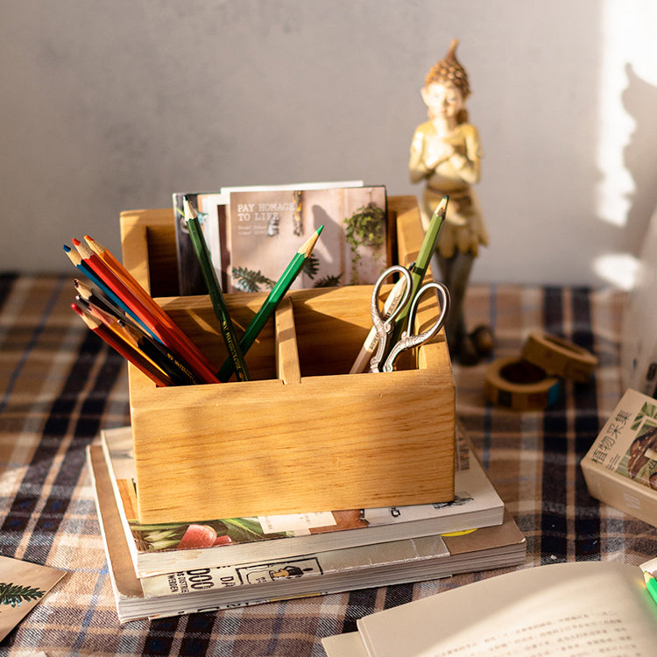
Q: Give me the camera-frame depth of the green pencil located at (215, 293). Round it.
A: It's roughly 70 cm from the lens.
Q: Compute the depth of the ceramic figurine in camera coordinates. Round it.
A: Around 85 cm.
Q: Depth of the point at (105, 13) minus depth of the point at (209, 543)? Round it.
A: 25 cm farther.
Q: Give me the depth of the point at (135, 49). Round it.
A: 94 cm from the camera.
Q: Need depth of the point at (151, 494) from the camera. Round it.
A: The camera is 68 cm from the point at (151, 494).
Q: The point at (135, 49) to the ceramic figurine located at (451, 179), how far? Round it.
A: About 26 cm, straight-line.
